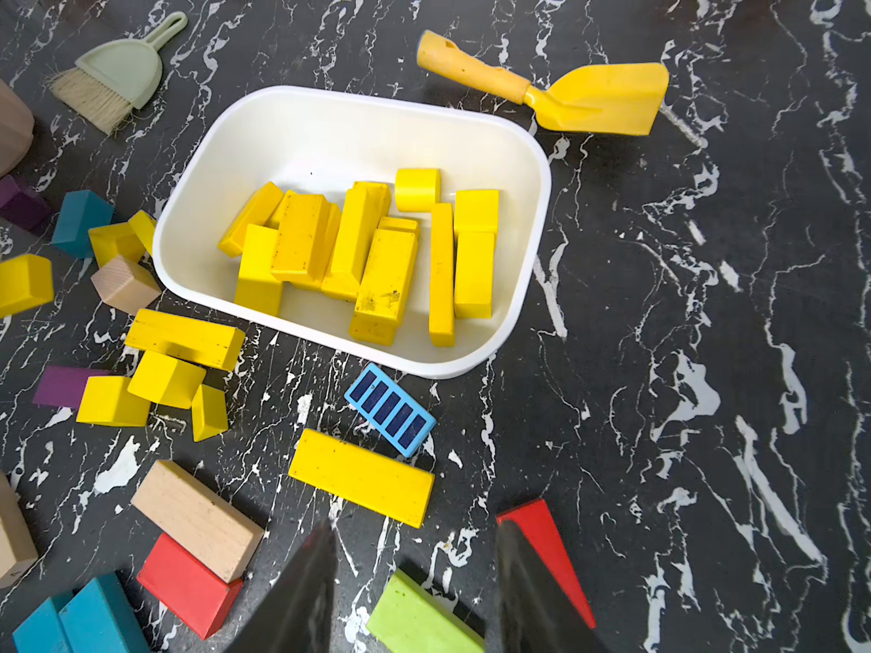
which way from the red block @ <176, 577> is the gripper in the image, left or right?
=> Right.
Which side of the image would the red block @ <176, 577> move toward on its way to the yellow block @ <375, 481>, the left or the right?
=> Right.
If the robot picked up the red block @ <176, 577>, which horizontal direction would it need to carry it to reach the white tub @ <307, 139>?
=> Right.
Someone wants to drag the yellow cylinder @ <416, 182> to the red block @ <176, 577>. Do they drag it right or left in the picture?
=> Left.
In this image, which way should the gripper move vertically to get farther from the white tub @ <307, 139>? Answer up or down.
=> Down.
